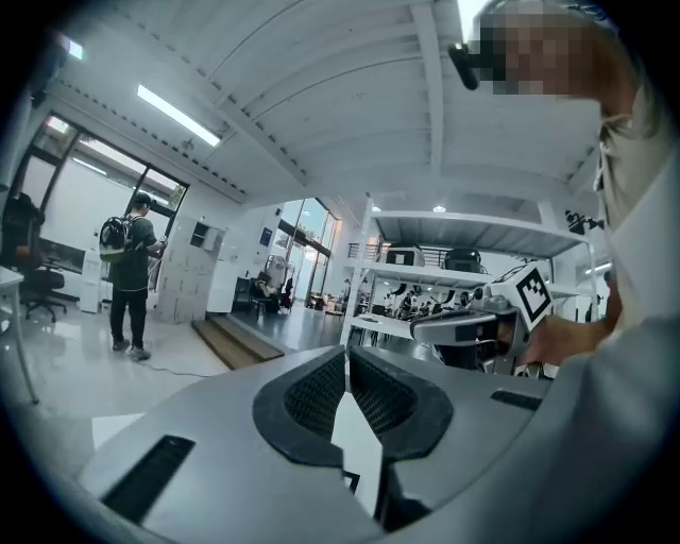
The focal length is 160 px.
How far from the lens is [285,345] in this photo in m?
2.277

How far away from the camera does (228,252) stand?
9.201ft

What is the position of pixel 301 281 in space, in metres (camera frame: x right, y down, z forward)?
(-1.645, 0.370, 5.726)

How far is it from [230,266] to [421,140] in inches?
146.96

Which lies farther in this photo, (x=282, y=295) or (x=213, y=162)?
(x=282, y=295)

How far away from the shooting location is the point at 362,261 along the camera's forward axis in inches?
47.49

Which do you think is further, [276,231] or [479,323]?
[276,231]

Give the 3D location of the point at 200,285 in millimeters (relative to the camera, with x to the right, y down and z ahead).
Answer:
(-2662, 262, 2328)

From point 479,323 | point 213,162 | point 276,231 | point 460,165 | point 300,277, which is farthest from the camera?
point 300,277

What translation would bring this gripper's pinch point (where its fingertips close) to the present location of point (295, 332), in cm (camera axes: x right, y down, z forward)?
(-104.5, 120.9, 299.7)

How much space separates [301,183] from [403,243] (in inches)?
77.60

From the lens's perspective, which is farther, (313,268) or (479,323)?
(313,268)

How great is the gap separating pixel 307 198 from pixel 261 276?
257.7 cm

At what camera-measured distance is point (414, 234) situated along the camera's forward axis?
4.880 feet

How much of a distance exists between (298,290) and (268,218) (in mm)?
2737

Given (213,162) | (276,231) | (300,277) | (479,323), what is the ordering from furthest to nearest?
(300,277)
(276,231)
(213,162)
(479,323)

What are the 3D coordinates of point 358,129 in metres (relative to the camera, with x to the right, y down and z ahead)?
(0.136, -1.571, 1.429)

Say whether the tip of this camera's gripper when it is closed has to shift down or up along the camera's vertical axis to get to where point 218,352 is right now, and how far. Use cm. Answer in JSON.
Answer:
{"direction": "down", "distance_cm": 101.5}

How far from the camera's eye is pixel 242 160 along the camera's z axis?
6.927 feet

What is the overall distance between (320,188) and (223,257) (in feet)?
7.464

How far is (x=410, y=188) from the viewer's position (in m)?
1.820

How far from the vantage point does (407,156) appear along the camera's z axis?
1.659 m

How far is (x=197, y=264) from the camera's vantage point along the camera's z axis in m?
2.249

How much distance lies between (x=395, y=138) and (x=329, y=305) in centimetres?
572.9

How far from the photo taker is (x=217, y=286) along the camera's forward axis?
102.56 inches

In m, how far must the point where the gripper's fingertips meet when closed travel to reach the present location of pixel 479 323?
0.175

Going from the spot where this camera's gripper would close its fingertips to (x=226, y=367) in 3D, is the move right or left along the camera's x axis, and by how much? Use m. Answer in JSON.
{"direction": "left", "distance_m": 1.480}
